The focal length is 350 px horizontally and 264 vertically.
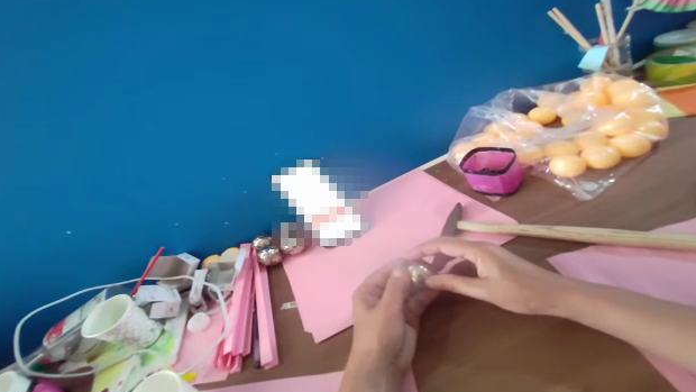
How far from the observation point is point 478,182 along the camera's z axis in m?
0.515

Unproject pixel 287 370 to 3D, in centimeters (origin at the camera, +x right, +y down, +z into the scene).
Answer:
(-7.0, 25.0, 43.0)

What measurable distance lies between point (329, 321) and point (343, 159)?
0.296 m

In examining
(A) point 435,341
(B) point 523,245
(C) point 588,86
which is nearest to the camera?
(A) point 435,341

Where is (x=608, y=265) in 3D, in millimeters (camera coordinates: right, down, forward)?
(252, 86, 397)

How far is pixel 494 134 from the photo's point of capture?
1.694ft

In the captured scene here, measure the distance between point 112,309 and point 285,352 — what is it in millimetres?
255

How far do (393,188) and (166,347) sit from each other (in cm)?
45.0

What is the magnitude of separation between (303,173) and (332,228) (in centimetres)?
11.8

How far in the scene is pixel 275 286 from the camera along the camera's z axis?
0.540m

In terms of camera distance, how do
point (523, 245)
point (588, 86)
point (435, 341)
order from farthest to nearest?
point (588, 86) > point (523, 245) > point (435, 341)

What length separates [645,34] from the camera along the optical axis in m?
0.601

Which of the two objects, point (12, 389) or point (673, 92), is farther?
point (673, 92)

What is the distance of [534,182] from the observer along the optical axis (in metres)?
0.522

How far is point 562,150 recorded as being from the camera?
1.671ft

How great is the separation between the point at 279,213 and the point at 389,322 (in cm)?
26.2

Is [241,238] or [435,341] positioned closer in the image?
[435,341]

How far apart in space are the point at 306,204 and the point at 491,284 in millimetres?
280

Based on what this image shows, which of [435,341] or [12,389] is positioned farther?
[12,389]

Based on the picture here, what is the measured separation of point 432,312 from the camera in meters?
0.435

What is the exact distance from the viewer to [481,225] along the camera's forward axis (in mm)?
479

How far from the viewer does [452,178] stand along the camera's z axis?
0.583 metres

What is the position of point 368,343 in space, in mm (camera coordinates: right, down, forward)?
(16, 173, 356)
